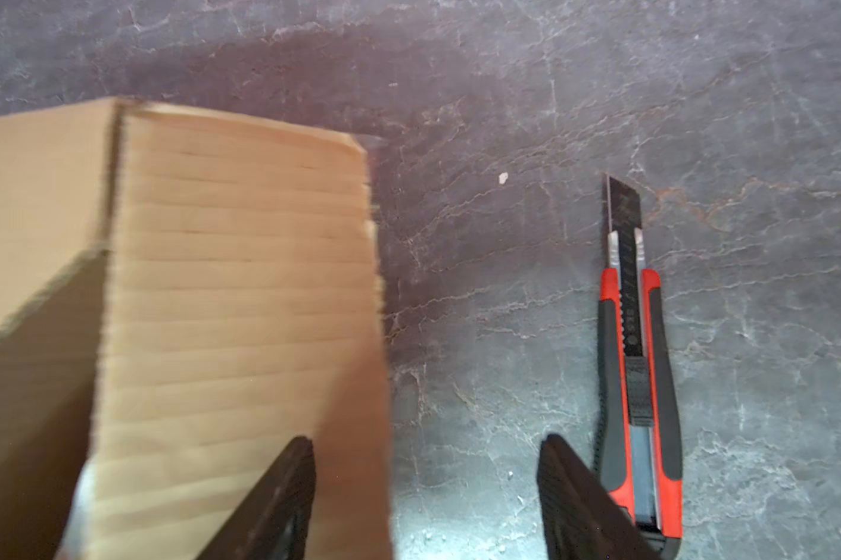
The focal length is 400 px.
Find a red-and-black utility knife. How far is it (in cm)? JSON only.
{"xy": [639, 429], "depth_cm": 20.3}
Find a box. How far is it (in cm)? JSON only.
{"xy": [136, 249], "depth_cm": 9.0}
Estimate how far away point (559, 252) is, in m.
0.24
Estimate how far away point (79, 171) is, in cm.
9.5
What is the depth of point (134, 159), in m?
0.10
